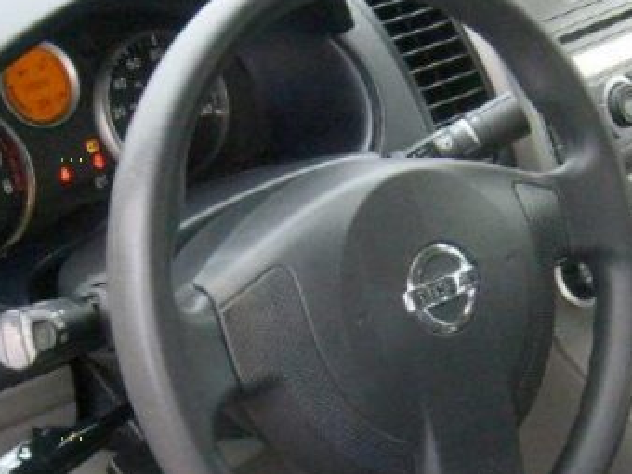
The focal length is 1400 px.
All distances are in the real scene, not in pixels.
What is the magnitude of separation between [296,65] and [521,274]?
0.40 m

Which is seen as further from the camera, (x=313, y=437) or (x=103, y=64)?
(x=103, y=64)

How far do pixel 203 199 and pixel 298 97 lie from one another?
0.84 ft

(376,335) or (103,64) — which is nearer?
(376,335)

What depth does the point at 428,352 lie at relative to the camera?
0.96 m

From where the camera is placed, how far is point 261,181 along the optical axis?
1.10m

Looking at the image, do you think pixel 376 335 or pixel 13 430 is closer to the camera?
pixel 376 335

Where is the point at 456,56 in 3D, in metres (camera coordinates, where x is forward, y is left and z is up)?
(1.39, -0.14, 0.18)

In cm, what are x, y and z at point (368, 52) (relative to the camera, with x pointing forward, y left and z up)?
(133, -5, 17)

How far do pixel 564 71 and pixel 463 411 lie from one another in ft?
0.89

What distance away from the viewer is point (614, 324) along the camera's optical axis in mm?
1085

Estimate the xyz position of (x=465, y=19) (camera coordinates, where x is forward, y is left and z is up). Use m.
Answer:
(1.02, -0.11, 0.16)

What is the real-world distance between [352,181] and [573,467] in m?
0.28

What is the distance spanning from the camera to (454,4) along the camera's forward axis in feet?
3.30

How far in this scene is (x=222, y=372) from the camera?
0.91m

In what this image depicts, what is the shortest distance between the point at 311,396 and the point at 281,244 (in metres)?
0.10

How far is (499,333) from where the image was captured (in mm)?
1007

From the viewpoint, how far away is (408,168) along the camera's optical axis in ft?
3.24

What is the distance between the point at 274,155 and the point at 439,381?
443mm

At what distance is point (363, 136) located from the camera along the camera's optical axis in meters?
1.32

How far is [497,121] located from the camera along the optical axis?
108cm
